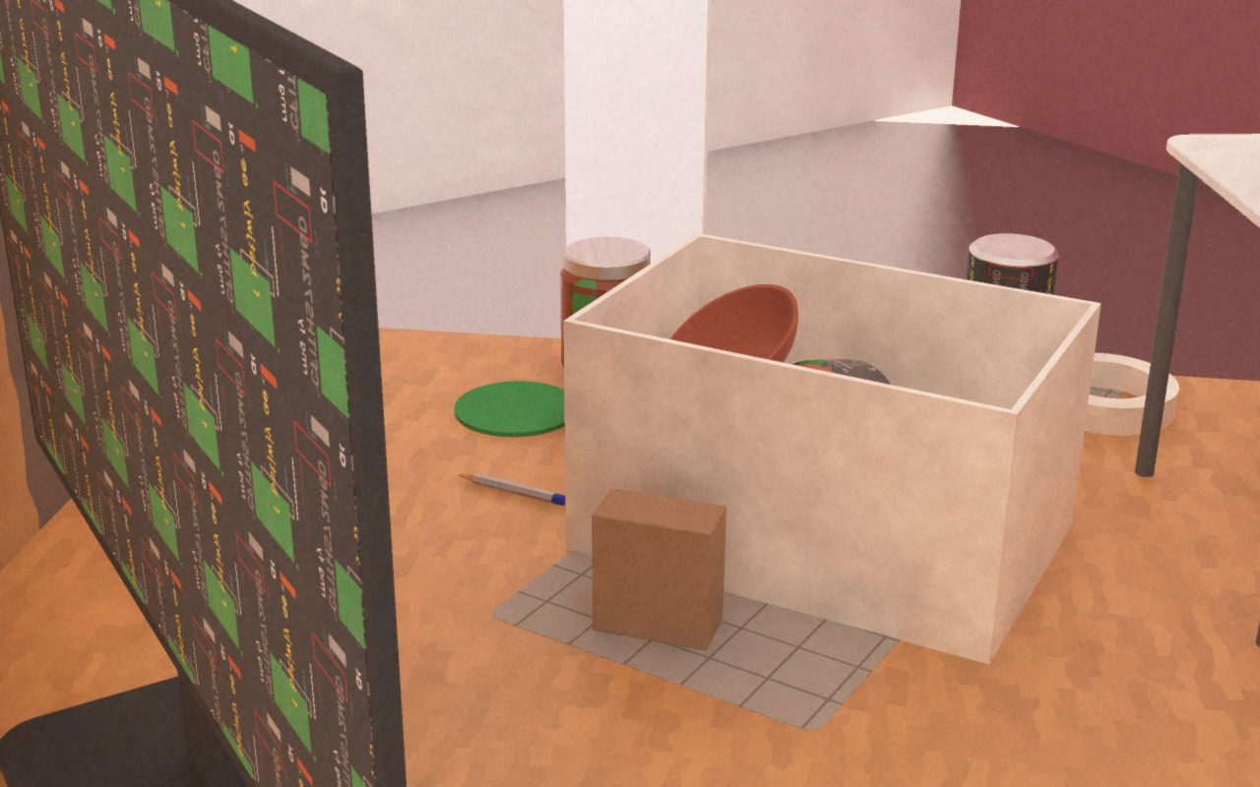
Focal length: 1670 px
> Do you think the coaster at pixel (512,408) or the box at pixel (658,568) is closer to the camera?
The box.
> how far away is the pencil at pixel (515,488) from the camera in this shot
122.5 centimetres.
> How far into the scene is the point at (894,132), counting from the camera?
557.6 centimetres.
